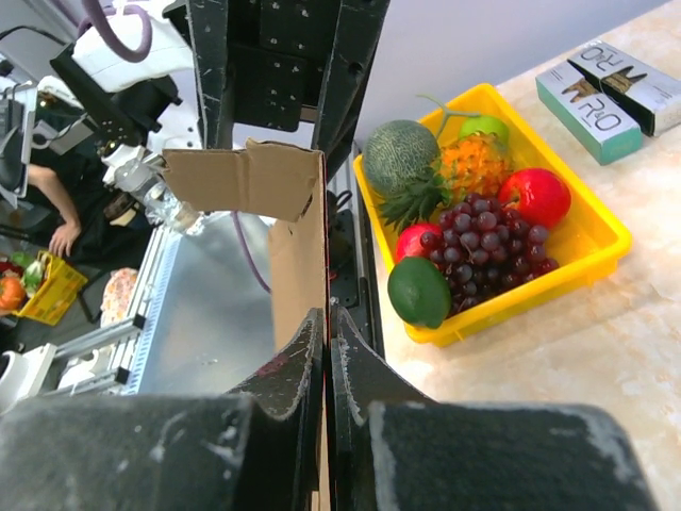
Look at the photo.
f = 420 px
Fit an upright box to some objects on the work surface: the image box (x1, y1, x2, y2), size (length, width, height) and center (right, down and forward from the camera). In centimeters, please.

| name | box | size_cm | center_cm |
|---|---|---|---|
| white teal box | [535, 62, 643, 165] | [18.1, 5.9, 4.2] | [33.3, -19.5, 57.1] |

